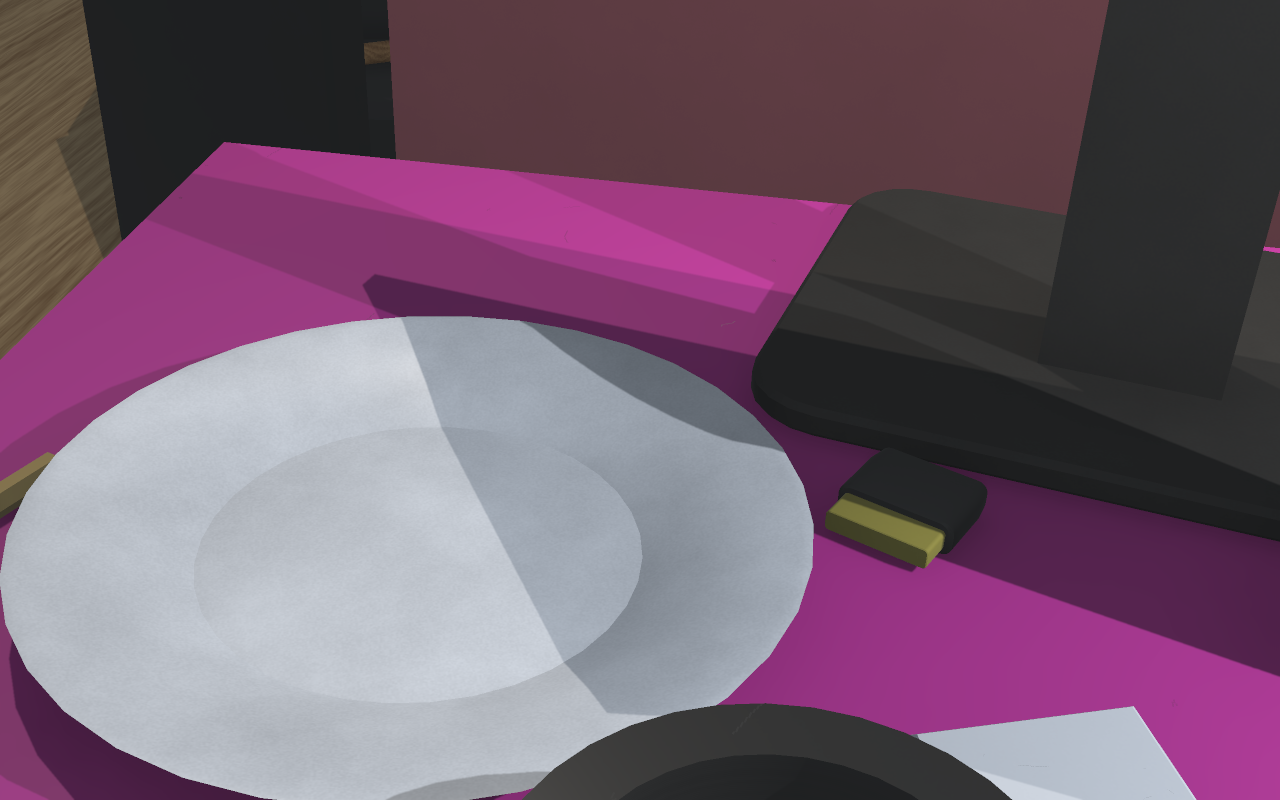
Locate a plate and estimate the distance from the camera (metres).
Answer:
(404,558), 0.397 metres

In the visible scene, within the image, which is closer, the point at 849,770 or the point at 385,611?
the point at 849,770

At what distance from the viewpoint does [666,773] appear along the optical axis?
277mm

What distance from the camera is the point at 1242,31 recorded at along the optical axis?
0.410m

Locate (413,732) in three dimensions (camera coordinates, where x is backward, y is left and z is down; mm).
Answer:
(-336, 49, 72)

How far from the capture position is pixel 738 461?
421 millimetres

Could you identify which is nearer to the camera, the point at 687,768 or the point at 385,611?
the point at 687,768

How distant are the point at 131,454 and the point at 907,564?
210 mm

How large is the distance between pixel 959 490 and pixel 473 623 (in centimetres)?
13.8

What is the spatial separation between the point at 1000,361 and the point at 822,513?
0.092 metres

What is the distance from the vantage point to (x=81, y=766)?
0.338m

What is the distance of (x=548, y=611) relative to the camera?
0.381 meters

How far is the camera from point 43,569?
37.1 cm

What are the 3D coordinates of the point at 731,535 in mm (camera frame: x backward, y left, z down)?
(-396, -24, 35)

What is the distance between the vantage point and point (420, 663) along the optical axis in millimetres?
364

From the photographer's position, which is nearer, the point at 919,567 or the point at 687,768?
the point at 687,768

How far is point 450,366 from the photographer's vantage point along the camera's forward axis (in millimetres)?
463

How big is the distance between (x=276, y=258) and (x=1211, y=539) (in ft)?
1.056
